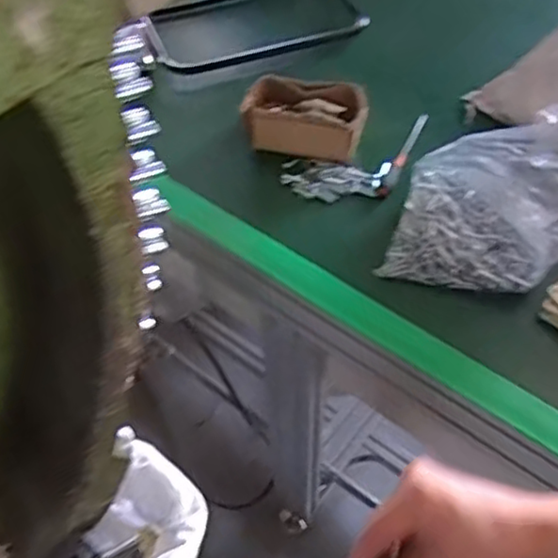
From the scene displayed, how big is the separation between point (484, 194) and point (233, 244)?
0.296m

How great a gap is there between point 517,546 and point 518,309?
39.3cm

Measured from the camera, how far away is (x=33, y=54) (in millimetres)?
114

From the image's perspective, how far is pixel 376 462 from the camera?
1.350m

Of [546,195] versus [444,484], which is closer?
[444,484]

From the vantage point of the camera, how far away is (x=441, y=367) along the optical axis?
26.58 inches

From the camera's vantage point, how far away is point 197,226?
2.620ft

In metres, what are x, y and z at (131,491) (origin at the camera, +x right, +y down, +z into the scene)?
(-0.124, 0.179, 0.564)

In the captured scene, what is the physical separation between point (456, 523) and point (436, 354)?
0.312 meters

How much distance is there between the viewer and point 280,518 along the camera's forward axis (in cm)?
139.0

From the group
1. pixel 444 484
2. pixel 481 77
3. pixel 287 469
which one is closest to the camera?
pixel 444 484

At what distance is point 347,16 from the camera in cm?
109.9

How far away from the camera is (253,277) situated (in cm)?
77.9

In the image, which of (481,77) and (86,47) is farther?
(481,77)

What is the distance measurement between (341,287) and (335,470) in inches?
27.25

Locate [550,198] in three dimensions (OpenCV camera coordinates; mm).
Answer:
(301, -90, 735)

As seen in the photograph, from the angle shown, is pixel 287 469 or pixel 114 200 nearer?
pixel 114 200

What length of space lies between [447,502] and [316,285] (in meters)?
0.383

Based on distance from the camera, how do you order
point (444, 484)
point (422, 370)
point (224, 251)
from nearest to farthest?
point (444, 484) < point (422, 370) < point (224, 251)

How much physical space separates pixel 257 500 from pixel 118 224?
1343 millimetres

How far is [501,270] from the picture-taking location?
71.8cm

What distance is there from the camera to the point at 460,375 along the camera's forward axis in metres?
0.668

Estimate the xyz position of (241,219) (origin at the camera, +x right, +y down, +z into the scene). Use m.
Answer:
(-0.046, -0.073, 0.820)
